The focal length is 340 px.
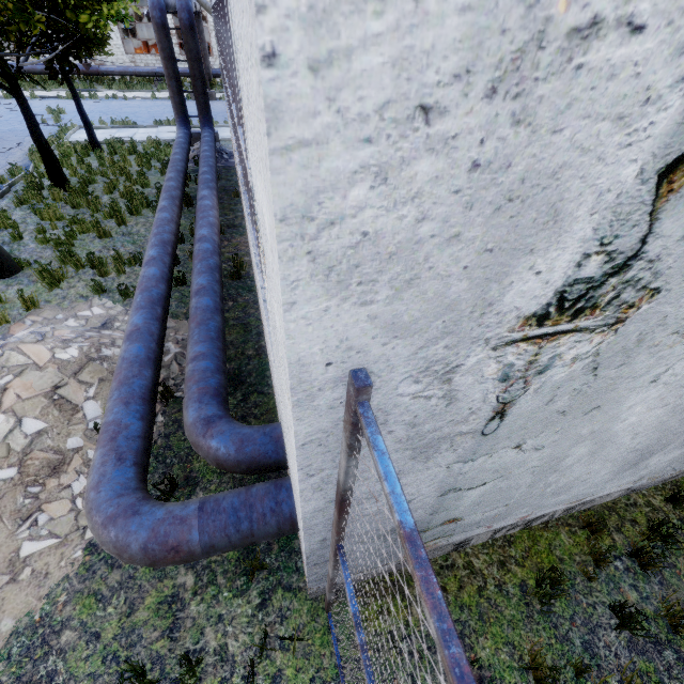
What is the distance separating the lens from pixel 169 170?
418 inches

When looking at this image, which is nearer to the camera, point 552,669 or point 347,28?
point 347,28

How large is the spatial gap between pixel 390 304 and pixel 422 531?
118 inches

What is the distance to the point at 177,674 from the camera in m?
3.50

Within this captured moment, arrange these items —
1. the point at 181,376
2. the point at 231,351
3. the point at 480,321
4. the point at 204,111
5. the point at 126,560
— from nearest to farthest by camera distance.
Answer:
1. the point at 480,321
2. the point at 126,560
3. the point at 181,376
4. the point at 231,351
5. the point at 204,111

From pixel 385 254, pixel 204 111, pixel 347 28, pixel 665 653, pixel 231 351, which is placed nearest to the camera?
pixel 347 28

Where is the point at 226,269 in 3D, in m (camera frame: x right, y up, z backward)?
(-3.05, 1.90, -9.00)

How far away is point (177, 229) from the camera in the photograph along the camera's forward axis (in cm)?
829

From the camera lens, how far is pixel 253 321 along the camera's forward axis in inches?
298

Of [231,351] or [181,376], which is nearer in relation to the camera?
[181,376]

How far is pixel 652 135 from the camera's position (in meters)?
1.00

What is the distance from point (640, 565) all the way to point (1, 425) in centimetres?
862

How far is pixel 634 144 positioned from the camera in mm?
1011

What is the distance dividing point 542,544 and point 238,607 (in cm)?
391

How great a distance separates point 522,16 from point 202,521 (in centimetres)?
401

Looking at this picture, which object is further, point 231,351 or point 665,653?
point 231,351

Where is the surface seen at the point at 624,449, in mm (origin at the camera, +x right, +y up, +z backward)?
(2730, -1037, -3303)

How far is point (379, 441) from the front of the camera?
3.55 ft

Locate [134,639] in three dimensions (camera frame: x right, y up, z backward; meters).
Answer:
(-2.23, -3.20, -3.67)

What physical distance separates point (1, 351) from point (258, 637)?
5.55 meters

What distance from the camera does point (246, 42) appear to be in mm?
869

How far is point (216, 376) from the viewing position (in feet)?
15.7

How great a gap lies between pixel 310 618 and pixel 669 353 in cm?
425
